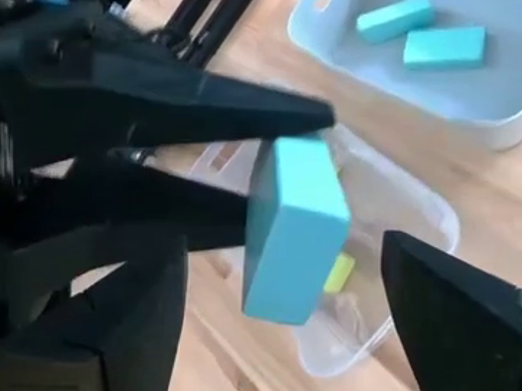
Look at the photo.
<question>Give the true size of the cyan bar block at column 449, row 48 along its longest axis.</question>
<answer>Approximately 61 mm</answer>
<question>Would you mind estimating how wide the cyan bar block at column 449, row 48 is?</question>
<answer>Approximately 33 mm</answer>
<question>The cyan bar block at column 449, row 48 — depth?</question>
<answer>Approximately 377 mm</answer>
